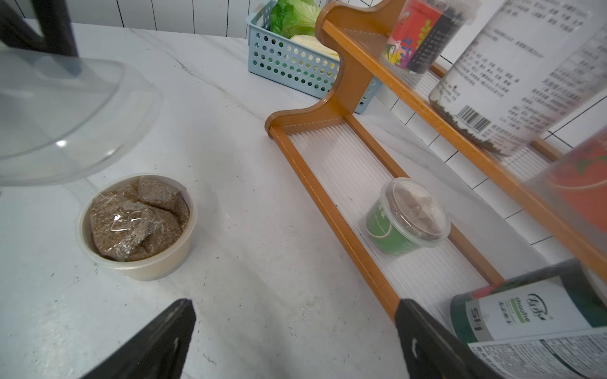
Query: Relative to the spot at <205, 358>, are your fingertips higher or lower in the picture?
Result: higher
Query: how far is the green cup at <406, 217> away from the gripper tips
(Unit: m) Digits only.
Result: 0.170
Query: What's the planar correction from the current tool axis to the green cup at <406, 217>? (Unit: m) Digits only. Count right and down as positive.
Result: 0.112, 0.034
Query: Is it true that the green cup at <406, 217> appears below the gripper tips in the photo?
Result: no
